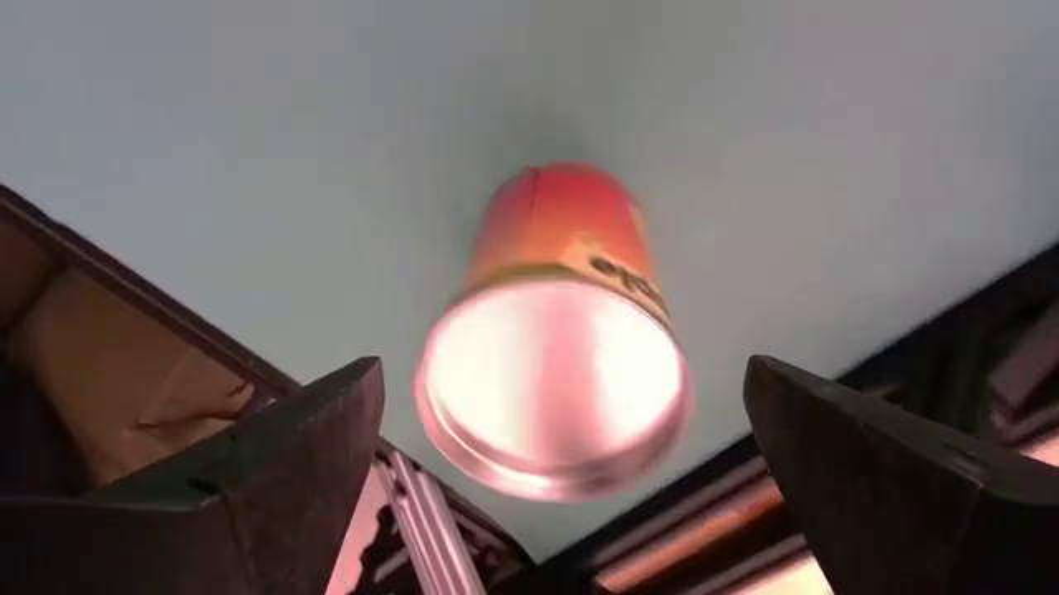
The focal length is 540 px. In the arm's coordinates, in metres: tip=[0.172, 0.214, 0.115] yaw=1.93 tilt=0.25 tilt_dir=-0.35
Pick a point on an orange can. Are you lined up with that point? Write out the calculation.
Orange can: at (563, 331)
Going straight down, the gripper lands at: (587, 316)
Error right in the picture ≈ -0.005 m
Error up in the picture ≈ -0.005 m
Picture right, in the arm's axes = (cos(yaw), sin(yaw)) = (cos(1.93), sin(1.93)) = (-0.352, 0.936)
Picture up, in the arm's axes = (-sin(yaw), cos(yaw)) = (-0.936, -0.352)
Move = error right · picture right + error up · picture up = -0.005 · (-0.352, 0.936) + (-0.005) · (-0.936, -0.352) = (0.006, -0.003) m
Target = tip + move = (0.172, 0.214) + (0.006, -0.003) = (0.178, 0.211) m
Distance to move = √(0.006² + (-0.003)²) = 0.007 m
Lined up (within 0.02 m)? 0.007 < 0.02, so yes
